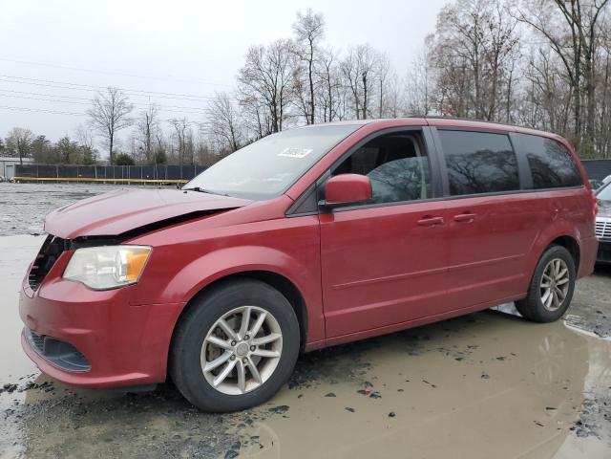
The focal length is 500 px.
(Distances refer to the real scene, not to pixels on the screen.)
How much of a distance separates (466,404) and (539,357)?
118 centimetres

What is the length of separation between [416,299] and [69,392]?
94.0 inches

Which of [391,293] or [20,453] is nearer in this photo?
[20,453]

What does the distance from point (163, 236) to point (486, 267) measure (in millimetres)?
2627

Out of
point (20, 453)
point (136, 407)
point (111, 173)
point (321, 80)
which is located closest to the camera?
point (20, 453)

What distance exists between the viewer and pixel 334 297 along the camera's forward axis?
10.4 feet

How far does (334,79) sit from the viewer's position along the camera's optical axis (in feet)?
158

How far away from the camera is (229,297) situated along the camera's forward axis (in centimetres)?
276

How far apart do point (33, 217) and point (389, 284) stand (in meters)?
12.7

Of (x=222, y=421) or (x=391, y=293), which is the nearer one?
(x=222, y=421)

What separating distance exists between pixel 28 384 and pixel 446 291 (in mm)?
2964

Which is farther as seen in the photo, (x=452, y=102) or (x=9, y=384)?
(x=452, y=102)

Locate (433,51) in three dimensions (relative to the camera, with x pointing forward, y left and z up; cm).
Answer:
(3700, -957, 1327)

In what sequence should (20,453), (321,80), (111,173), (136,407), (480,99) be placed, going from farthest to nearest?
(111,173), (321,80), (480,99), (136,407), (20,453)

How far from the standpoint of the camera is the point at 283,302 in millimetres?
2953

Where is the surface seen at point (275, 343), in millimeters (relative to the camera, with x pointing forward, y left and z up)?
(2965, 180, -681)

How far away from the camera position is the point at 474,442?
2648 millimetres

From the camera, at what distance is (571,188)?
15.7 ft

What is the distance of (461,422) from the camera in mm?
2859

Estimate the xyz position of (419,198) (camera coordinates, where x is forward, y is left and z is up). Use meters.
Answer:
(3.65, -0.84, 0.23)

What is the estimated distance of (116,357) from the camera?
255cm

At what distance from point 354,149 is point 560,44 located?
3791cm

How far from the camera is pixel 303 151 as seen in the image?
3549 millimetres
